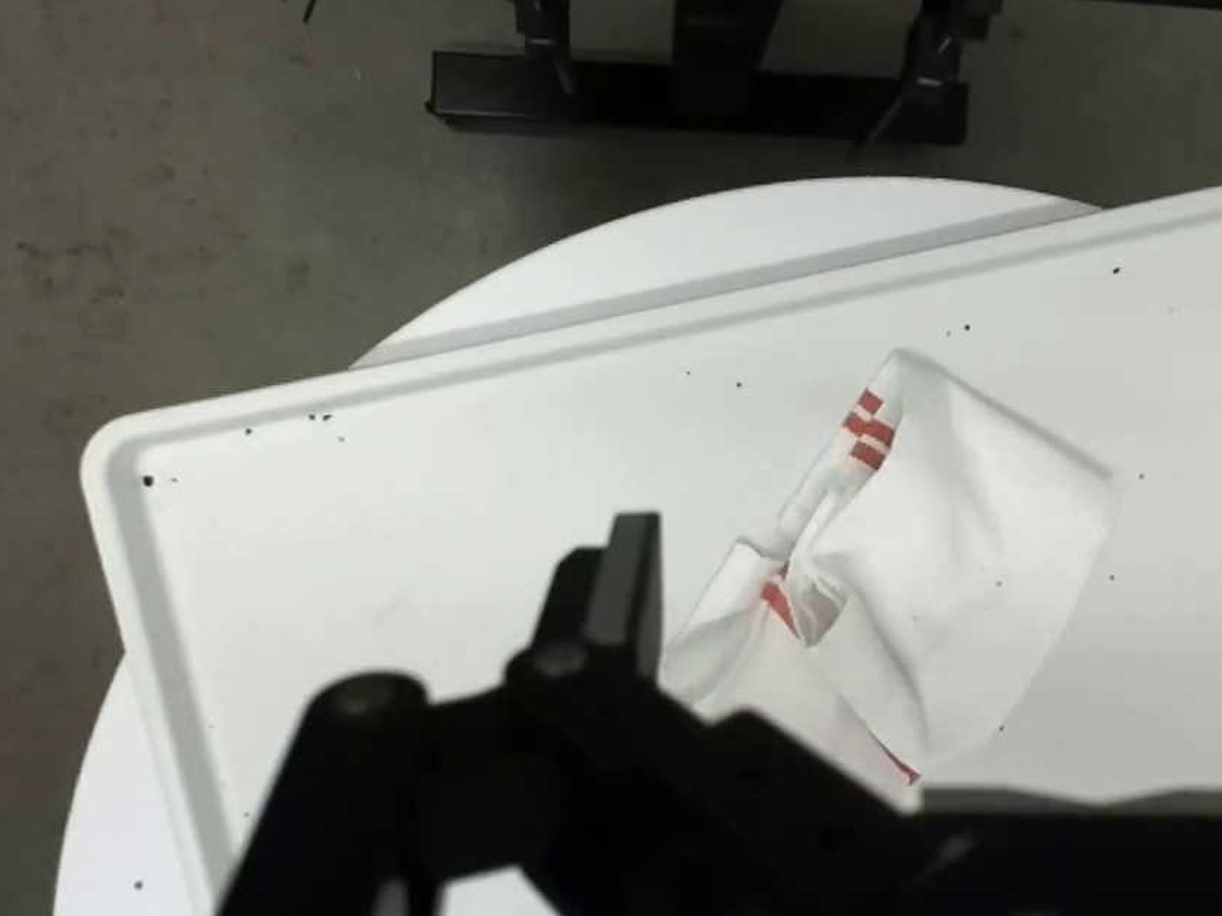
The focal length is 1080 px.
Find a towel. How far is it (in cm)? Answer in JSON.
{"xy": [953, 640], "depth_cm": 58.4}
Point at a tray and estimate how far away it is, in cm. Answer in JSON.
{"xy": [425, 521], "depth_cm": 59.4}
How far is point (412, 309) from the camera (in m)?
1.388
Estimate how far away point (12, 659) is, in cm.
140.8
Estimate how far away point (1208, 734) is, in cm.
61.5
